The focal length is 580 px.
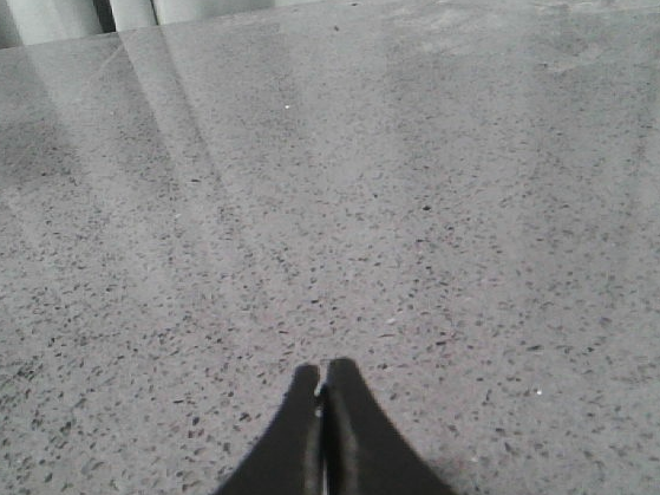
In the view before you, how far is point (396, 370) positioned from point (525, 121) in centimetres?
18.6

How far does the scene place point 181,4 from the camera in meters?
0.596

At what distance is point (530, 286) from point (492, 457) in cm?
7.1

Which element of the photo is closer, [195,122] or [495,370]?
[495,370]

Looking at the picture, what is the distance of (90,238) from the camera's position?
0.274 m

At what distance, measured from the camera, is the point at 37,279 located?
252 millimetres

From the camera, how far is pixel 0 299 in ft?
0.797

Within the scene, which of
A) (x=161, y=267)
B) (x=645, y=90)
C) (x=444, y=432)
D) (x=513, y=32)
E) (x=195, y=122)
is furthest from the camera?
(x=513, y=32)

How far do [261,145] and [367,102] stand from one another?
77 millimetres

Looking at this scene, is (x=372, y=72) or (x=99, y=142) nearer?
(x=99, y=142)

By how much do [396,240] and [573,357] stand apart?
0.085 metres

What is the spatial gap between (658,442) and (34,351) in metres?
0.202

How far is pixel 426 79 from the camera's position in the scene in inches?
14.93

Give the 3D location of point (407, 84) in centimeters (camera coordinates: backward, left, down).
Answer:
(-37.8, -5.0, -10.6)

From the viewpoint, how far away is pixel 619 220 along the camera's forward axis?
0.751 ft

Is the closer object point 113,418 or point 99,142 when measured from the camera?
point 113,418

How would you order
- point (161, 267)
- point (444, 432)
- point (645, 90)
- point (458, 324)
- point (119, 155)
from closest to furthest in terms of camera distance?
point (444, 432)
point (458, 324)
point (161, 267)
point (645, 90)
point (119, 155)

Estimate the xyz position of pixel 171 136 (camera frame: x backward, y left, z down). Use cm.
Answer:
(-36.1, 9.8, -6.9)

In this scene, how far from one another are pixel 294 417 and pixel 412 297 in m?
0.124

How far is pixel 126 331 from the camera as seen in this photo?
215 mm

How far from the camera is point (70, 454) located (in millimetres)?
173

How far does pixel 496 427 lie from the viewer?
0.161m

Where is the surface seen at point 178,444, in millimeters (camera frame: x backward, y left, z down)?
(-171, 44, 58)
